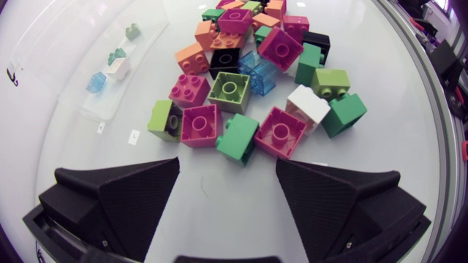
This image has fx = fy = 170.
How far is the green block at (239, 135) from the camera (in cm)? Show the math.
Real span ≈ 3.2 cm
Endpoints: (228, 157), (249, 118)
Apparent span = sqrt((249 - 228)^2 + (157 - 118)^2) = 44 px
Depth = focal length * real span / apparent span = 170 * 3.2 / 44 = 12.4 cm
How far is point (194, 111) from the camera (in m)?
0.147
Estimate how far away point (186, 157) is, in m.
0.152
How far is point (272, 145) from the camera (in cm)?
12.7
